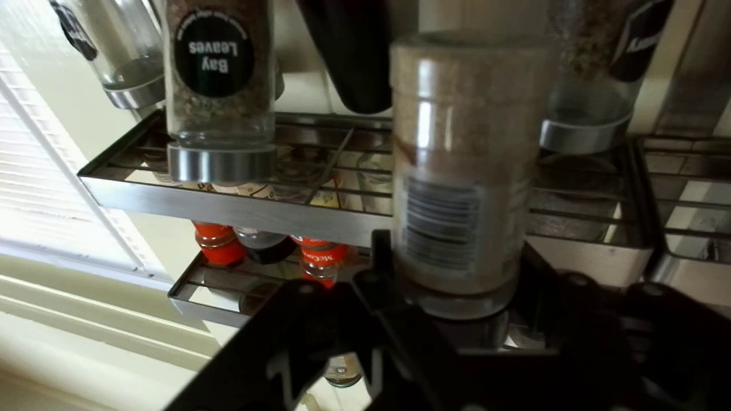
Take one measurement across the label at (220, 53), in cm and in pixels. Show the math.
Real size ≈ 2.8 cm
Opposite edges: (174, 53), (253, 53)
Size in the image = 253 − 174 = 79 px
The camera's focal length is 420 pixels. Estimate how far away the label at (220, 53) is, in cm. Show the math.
Depth = focal length × real size ÷ size in the image = 420 × 2.8 ÷ 79 = 14.9 cm
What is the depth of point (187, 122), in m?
0.164
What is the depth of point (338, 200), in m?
0.223
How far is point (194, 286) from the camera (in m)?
0.358
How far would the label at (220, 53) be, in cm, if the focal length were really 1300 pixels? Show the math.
Depth = focal length × real size ÷ size in the image = 1300 × 2.8 ÷ 79 = 46.1 cm
